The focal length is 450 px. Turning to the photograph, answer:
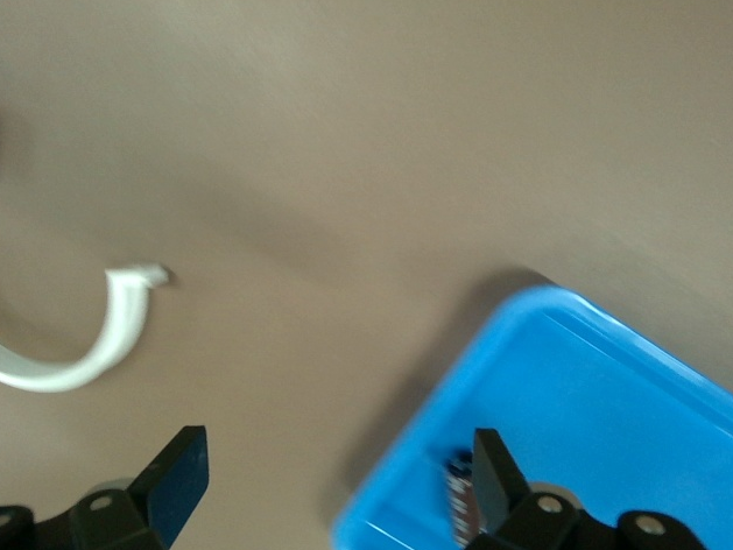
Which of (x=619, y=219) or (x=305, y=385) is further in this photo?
(x=305, y=385)

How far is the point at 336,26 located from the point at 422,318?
195 mm

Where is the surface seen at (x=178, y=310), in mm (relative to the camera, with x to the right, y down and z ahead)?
(-138, 26, 331)

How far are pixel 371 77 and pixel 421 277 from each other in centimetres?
13.2

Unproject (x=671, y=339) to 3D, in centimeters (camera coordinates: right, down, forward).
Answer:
(20.5, 4.3, 29.9)

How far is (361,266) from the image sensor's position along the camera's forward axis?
0.310m

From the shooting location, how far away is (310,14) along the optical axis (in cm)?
27.8

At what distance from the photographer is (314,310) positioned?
1.052ft

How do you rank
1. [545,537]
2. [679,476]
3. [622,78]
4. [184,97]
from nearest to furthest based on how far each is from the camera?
[545,537] → [622,78] → [184,97] → [679,476]

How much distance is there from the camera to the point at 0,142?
316mm

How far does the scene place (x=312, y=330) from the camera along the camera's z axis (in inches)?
12.76

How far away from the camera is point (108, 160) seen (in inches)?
12.25

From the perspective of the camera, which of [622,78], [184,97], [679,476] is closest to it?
[622,78]

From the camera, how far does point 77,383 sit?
32.9 centimetres

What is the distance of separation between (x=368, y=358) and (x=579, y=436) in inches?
6.35

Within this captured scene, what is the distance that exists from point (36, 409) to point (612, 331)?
43.5 centimetres

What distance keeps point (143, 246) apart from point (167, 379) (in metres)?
0.103

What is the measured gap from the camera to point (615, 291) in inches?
11.65

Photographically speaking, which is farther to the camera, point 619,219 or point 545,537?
point 619,219

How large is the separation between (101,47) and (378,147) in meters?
0.192

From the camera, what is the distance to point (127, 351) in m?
0.342

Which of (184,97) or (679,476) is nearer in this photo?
(184,97)

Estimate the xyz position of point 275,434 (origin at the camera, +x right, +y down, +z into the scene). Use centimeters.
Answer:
(-7.0, 12.3, 34.7)
